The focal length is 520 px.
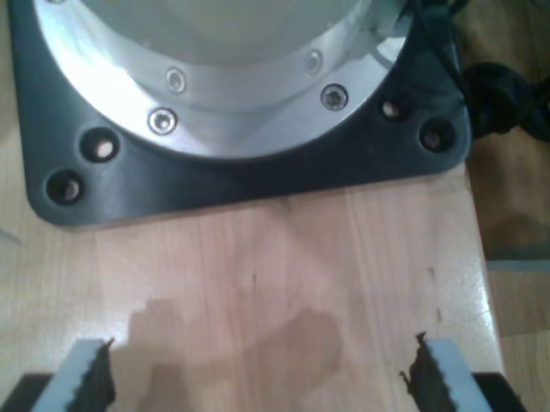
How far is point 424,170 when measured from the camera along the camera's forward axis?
0.176m

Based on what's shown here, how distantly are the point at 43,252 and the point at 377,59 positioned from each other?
0.123 meters

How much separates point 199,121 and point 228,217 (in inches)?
1.71

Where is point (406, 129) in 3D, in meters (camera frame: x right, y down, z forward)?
(0.044, -0.027, 0.177)

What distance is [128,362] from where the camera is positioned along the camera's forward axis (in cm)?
17.1

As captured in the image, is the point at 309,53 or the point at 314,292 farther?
the point at 314,292

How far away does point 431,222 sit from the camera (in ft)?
0.589

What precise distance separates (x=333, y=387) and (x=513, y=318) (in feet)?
2.782

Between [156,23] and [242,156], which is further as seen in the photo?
[242,156]

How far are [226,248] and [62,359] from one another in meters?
0.063

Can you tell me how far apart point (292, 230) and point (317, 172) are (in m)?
0.025

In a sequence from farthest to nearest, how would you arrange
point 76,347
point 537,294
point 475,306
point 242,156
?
point 537,294, point 475,306, point 242,156, point 76,347

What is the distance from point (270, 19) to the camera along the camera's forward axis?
8.5 cm

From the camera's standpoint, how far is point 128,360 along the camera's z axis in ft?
0.562

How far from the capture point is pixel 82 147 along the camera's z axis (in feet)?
0.564

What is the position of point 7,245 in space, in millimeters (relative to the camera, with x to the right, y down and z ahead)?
(-88, 12, 173)

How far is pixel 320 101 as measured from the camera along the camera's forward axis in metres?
0.145

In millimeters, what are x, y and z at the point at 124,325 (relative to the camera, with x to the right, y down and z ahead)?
(-50, 38, 172)

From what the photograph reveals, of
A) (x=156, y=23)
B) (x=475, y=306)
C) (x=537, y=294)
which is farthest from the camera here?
(x=537, y=294)

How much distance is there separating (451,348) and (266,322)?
7.0 centimetres

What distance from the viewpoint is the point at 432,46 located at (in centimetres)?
16.5

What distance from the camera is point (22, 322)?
0.561ft
